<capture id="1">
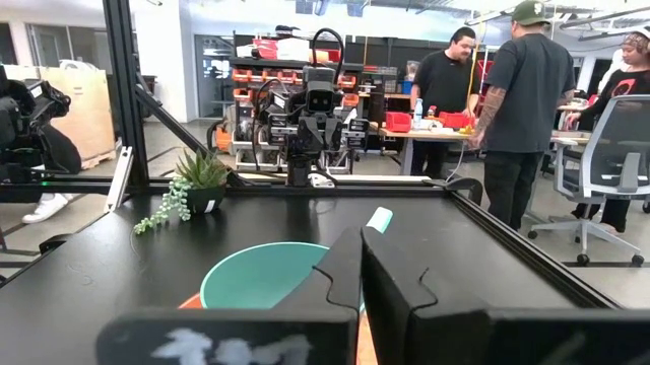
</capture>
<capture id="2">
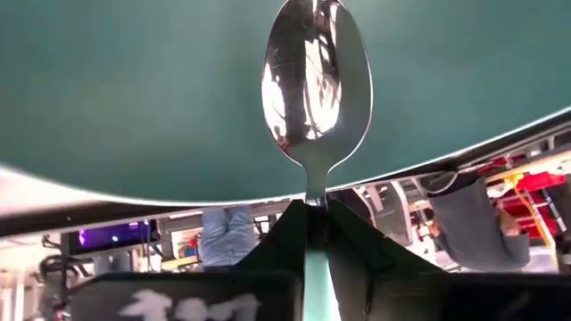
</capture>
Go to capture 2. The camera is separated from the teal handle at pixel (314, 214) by 0.1 metres.
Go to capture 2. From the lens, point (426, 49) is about 0.1 metres away.
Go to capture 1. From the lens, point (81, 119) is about 3.2 metres away.
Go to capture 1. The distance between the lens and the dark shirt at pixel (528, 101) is 1.7 metres.
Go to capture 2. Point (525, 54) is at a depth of 0.1 metres.
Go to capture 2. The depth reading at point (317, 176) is 0.1 metres.
